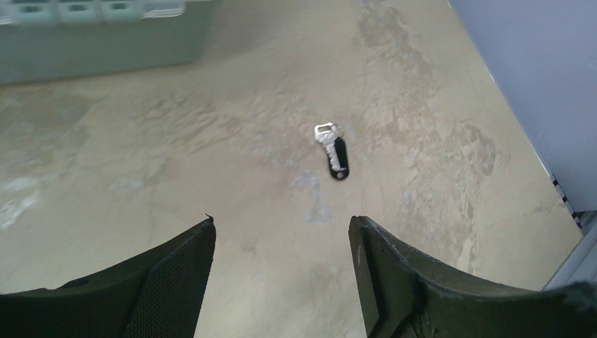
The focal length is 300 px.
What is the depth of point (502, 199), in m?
0.404
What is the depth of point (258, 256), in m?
0.278
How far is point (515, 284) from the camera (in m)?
0.381
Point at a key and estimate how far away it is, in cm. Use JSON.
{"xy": [328, 132], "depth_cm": 33.0}
